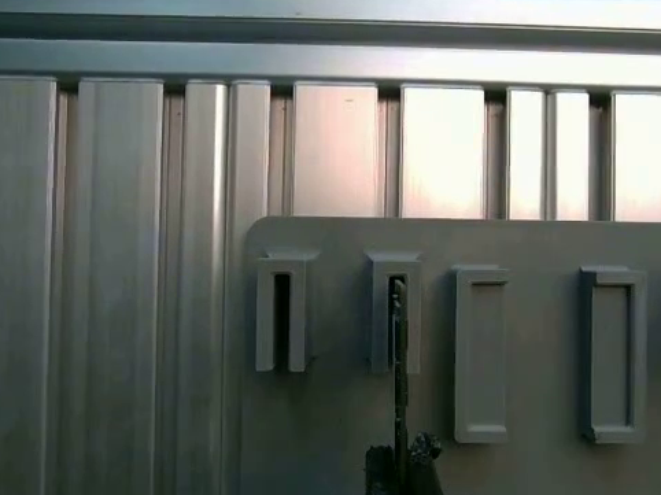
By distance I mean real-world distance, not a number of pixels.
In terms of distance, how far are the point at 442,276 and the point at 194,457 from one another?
0.11m

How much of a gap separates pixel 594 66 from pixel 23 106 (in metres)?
0.21

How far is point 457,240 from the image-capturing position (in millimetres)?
191

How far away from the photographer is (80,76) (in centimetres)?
20.4

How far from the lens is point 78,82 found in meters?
0.20

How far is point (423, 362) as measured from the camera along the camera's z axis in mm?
192

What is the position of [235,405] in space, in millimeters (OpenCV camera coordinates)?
(-34, 57, 200)

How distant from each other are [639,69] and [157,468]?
233 millimetres

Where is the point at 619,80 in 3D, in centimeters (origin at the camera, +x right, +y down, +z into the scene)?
(10.9, -6.3, 19.7)

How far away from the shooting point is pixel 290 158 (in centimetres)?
20.3

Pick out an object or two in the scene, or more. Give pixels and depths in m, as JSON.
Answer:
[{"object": "slotted fixture block", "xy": [392, 272], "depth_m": 0.178}, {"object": "ram", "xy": [398, 355], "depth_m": 0.158}]

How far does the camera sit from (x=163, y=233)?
0.20 metres

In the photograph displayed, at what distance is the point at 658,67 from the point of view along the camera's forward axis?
0.644 feet

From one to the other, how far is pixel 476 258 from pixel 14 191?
0.17 m

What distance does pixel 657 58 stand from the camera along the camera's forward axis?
0.20 m
